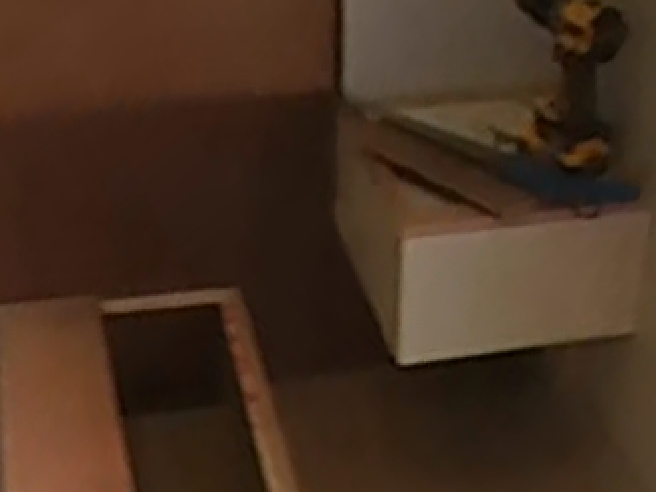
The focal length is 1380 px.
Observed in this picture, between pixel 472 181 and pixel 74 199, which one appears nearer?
pixel 472 181

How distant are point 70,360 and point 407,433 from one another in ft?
1.559

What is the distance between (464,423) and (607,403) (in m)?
0.211

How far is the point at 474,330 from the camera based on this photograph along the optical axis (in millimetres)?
1721

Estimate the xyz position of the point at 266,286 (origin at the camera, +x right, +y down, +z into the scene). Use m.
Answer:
(-0.086, 0.058, 1.971)

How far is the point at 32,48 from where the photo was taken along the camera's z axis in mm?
1884

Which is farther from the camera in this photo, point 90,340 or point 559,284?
point 90,340

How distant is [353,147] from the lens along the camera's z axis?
1.850 m

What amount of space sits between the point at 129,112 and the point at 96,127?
5.4cm

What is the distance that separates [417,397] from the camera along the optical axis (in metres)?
1.939

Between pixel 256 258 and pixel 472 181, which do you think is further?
pixel 256 258

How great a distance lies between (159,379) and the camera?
1950mm

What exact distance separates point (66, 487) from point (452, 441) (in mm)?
548

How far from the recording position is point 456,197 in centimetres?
168.6

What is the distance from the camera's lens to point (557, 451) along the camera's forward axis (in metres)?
1.839

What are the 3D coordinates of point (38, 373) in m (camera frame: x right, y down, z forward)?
(-0.366, 0.163, 1.799)

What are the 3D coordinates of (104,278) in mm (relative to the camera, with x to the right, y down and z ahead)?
(-317, 47, 2004)

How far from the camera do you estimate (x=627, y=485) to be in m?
1.777

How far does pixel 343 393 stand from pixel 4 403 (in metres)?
0.474

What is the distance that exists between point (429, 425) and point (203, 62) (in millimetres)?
588

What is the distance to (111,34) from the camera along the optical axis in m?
1.876
